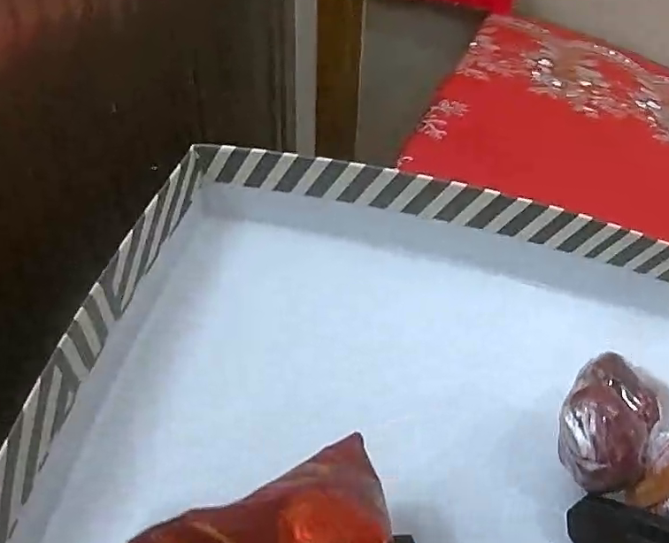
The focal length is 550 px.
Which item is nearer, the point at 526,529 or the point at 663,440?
the point at 663,440

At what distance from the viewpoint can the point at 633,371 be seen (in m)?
0.131

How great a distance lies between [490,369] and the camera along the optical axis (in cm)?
18.1

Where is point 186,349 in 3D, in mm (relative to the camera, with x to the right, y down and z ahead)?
(-50, 26, 179)

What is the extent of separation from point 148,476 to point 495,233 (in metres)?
0.151

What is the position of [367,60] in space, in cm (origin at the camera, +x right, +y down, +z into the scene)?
(4.7, -28.6, 69.0)

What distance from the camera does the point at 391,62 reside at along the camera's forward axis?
68.0cm

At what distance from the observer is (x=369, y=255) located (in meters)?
0.216

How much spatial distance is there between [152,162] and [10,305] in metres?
0.173

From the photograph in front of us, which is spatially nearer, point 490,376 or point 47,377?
point 47,377

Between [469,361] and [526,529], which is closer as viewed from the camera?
[526,529]

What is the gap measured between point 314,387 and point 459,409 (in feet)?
0.156

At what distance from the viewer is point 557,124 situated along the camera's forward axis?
1.109ft

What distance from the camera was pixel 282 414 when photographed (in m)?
0.163

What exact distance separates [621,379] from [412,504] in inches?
2.72

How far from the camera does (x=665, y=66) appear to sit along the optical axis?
0.530 metres

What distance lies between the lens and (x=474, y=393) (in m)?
0.173

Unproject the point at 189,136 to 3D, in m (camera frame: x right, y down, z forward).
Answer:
(-0.127, -0.127, 0.473)

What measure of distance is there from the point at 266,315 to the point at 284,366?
0.023 metres

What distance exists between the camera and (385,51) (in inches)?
26.53

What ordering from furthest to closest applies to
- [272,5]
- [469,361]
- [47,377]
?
[272,5] > [469,361] > [47,377]

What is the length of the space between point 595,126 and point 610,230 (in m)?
0.198

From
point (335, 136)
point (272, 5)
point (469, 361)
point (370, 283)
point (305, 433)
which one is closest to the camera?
point (305, 433)
